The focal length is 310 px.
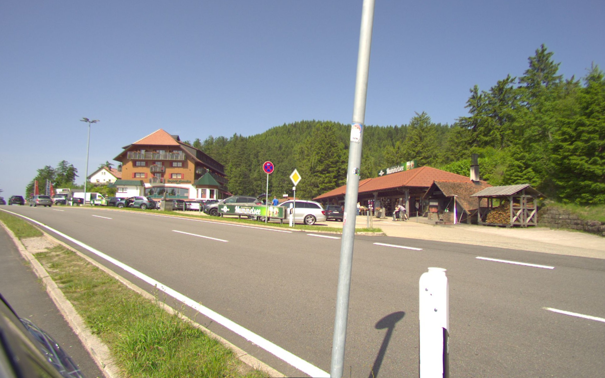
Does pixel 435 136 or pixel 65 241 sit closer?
pixel 65 241

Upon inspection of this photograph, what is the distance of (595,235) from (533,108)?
1352cm

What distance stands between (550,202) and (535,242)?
32.4ft

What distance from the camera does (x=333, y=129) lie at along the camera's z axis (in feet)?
240

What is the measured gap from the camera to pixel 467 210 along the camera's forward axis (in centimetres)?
2497

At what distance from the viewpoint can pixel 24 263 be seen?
6772 millimetres

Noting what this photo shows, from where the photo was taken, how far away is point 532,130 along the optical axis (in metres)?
24.4

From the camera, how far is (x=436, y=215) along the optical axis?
29081 mm

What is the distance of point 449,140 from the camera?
76.9 m

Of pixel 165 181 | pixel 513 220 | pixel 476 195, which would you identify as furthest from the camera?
pixel 165 181

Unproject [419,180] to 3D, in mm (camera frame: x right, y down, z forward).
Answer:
(12058, -692, 31146)

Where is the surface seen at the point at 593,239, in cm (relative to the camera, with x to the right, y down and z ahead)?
(1398, 239, 1487)

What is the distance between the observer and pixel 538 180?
950 inches

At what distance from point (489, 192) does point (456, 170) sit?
19.9m

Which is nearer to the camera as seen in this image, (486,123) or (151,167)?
(486,123)

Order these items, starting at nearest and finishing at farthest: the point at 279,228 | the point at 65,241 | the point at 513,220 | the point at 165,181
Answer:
the point at 65,241
the point at 279,228
the point at 513,220
the point at 165,181

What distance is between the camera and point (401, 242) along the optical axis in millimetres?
10347

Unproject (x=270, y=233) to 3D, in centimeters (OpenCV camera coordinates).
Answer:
(-107, 173, 1232)

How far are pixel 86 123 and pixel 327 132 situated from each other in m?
48.5

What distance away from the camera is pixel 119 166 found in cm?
7979

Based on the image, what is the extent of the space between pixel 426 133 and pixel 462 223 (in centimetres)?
4883

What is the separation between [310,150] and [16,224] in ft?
213

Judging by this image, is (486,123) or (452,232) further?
(486,123)
